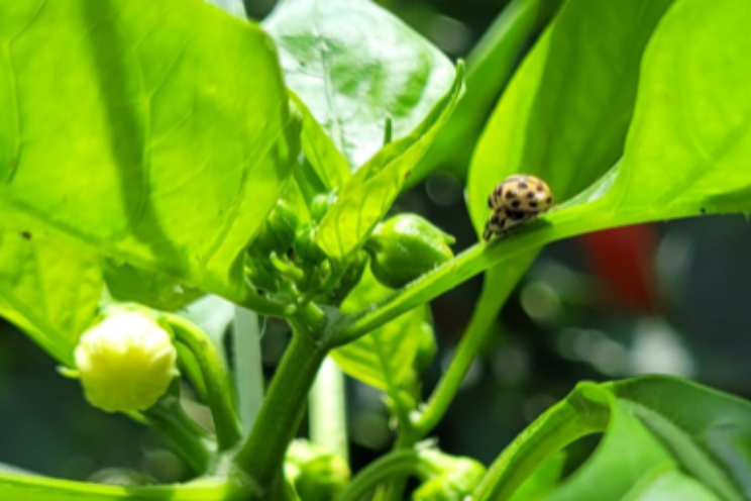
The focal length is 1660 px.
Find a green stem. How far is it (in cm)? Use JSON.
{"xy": [492, 258], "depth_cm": 14.3}
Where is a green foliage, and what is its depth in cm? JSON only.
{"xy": [381, 183], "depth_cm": 13.6}
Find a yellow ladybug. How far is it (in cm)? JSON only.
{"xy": [522, 195], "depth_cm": 15.0}
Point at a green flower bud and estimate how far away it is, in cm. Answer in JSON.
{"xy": [125, 362], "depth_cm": 14.9}
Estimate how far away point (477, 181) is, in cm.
18.1
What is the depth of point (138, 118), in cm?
12.6
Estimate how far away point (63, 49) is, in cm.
12.2
